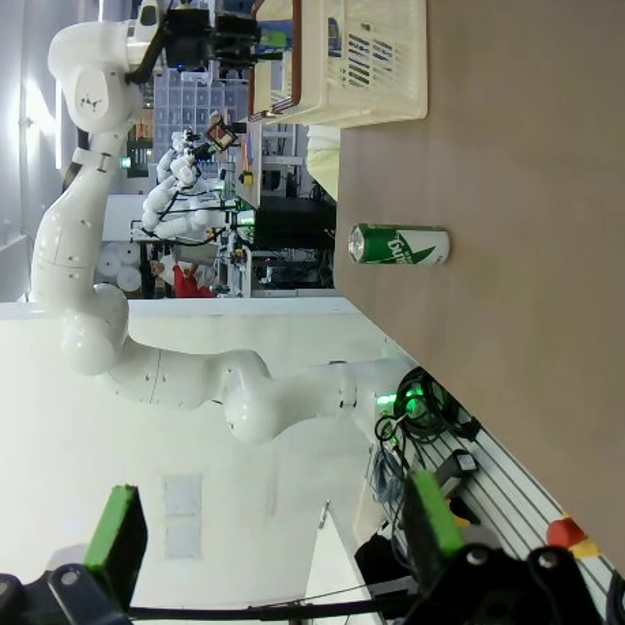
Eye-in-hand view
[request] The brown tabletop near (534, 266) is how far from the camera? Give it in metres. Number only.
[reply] 0.432
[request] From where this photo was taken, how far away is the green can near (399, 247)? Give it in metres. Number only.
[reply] 0.581
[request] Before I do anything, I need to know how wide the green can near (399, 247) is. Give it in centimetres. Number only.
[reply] 4.8
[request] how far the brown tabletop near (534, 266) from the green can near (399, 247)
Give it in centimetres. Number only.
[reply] 18.3
